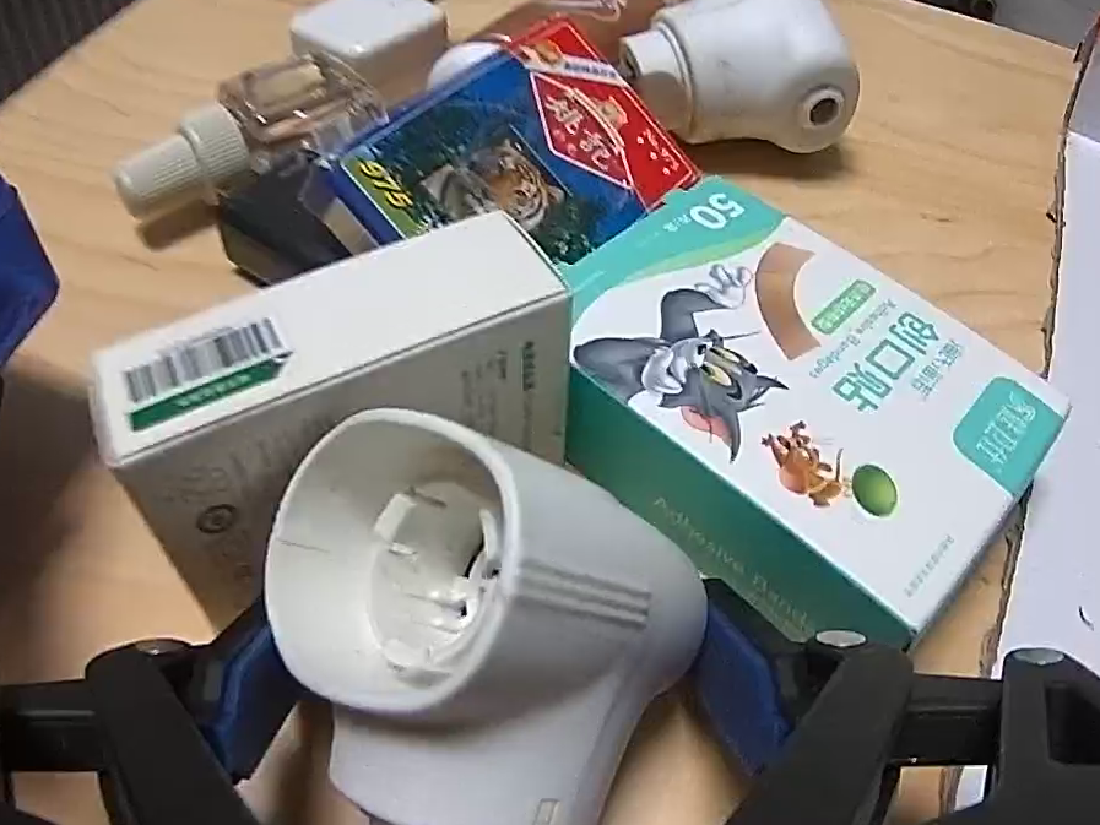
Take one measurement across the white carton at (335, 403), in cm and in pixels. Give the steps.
Real size ~ 7.5 cm
Edges: (128, 496), (571, 299)
Apparent size = sqrt((571 - 128)**2 + (496 - 299)**2) = 485 px
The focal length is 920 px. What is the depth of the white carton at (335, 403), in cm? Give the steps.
Distance = focal length * real size / apparent size = 920 * 7.5 / 485 = 14.2 cm
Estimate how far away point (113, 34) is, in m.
0.338
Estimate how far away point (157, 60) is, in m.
0.320
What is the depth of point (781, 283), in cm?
18.2
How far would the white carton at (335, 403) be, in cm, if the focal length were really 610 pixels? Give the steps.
Distance = focal length * real size / apparent size = 610 * 7.5 / 485 = 9.4 cm
